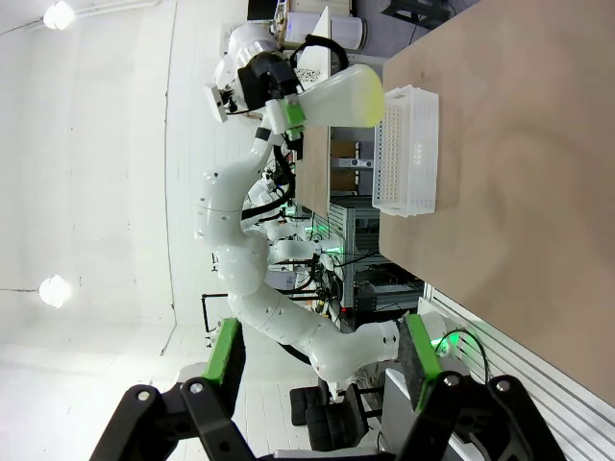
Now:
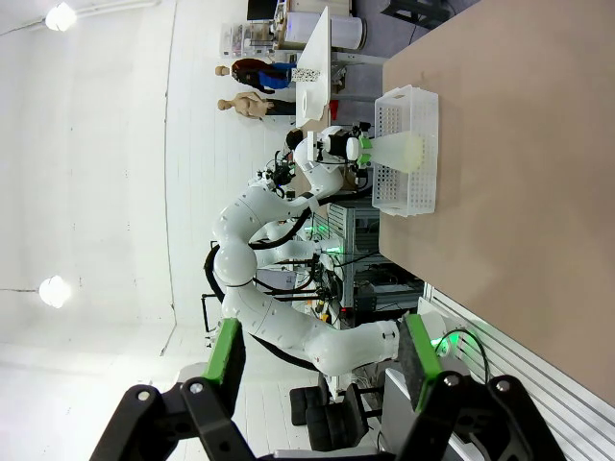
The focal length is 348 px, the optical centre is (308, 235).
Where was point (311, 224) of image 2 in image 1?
[311, 224]
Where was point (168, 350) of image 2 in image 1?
[168, 350]
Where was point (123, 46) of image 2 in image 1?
[123, 46]
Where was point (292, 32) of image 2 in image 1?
[292, 32]
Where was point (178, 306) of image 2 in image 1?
[178, 306]
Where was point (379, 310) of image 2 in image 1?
[379, 310]
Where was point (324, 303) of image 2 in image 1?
[324, 304]
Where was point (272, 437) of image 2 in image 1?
[272, 437]
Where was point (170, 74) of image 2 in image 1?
[170, 74]
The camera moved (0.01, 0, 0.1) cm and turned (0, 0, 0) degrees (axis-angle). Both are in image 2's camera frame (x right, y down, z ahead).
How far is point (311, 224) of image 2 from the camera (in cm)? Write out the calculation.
Same point in image 1: (311, 224)
Lens distortion: small
Corrected for the turn = (311, 224) rotated by (0, 0, 0) degrees = (311, 224)
Disparity in x = 311 - 311 = 0 px, too small to triangulate
Depth ≈ 269.7 cm
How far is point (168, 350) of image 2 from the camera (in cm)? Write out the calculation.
Same point in image 1: (168, 350)
Lens distortion: too large to triangulate
Depth ≈ 423.7 cm
